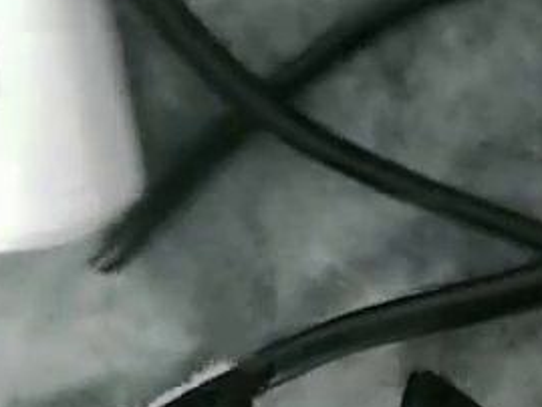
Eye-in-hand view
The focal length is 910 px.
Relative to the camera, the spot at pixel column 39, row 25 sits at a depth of 4in.
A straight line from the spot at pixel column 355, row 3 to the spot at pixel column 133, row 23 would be 1in long.
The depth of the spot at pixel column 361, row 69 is 4in.
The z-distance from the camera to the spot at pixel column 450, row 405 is 4in.
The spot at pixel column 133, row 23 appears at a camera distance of 5in.
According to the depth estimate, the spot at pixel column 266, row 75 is 4in from the camera.
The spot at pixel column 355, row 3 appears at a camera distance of 4in.
